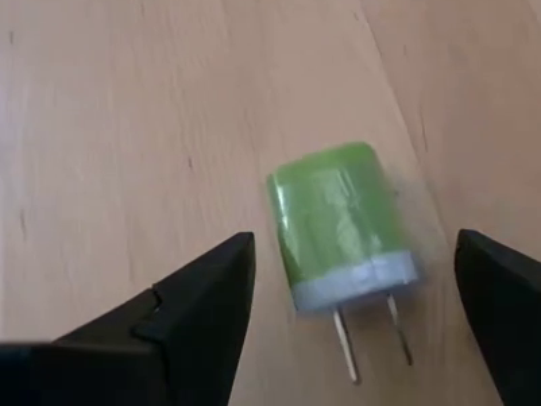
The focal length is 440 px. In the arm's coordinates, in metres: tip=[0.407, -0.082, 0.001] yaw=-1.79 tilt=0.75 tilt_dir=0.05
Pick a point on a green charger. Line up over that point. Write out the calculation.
Green charger: at (335, 240)
Where the gripper would land: (361, 250)
Error right in the picture: about -0.003 m
Error up in the picture: about -0.001 m
Picture right, in the arm's axes = (cos(yaw), sin(yaw)) = (cos(-1.79), sin(-1.79)) = (-0.217, -0.976)
Picture up, in the arm's axes = (-sin(yaw), cos(yaw)) = (0.976, -0.217)
Move = error right * picture right + error up * picture up = -0.003 * (-0.217, -0.976) + (-0.001) * (0.976, -0.217) = (0.000, 0.003) m
Target = tip + move = (0.407, -0.082) + (0.000, 0.003) = (0.407, -0.079) m
Distance to move = sqrt(0.000^2 + 0.003^2) = 0.003 m
Lined up already (within 0.02 m)? 0.003 < 0.02, so yes
